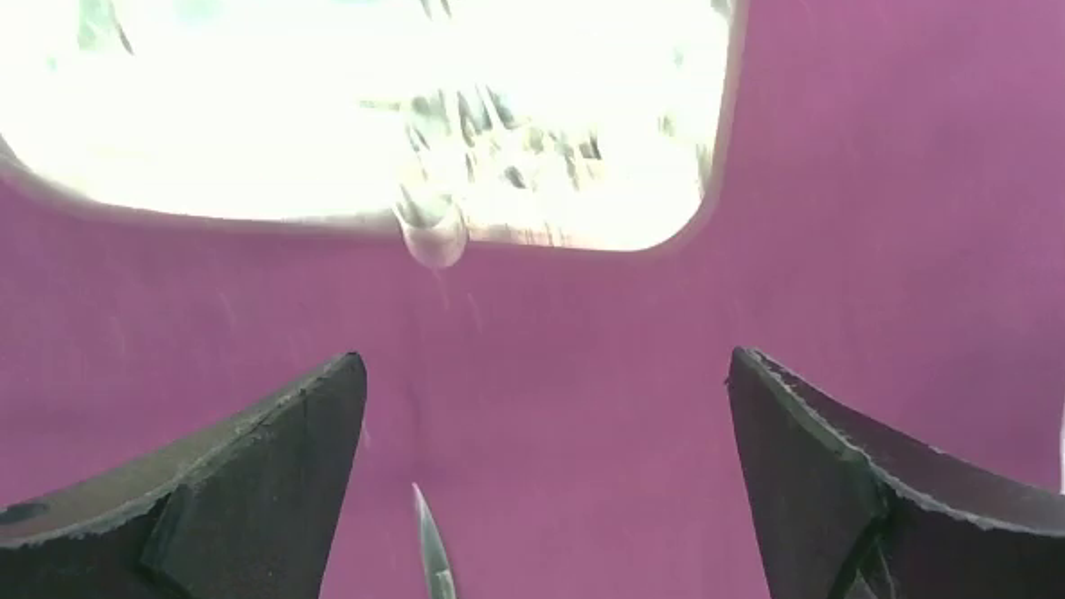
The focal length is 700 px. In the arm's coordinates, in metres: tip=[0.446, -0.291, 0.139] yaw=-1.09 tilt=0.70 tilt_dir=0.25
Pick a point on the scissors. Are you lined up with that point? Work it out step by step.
Scissors: pixel (438, 571)
Spot straight below the gripper: (500, 258)
Offset right in the picture ≈ -0.027 m
Offset up in the picture ≈ -0.127 m
Picture right, in the arm's axes = (cos(yaw), sin(yaw)) = (cos(-1.09), sin(-1.09)) = (0.462, -0.887)
Picture up, in the arm's axes = (-sin(yaw), cos(yaw)) = (0.887, 0.462)
Move = offset right × picture right + offset up × picture up = -0.027 × (0.462, -0.887) + (-0.127) × (0.887, 0.462) = (-0.125, -0.035) m
Goal = tip + move = (0.446, -0.291) + (-0.125, -0.035) = (0.321, -0.326) m
Length of the move = √((-0.125)² + (-0.035)²) = 0.130 m
Lined up (within 0.02 m)? 0.130 ≥ 0.02, so no
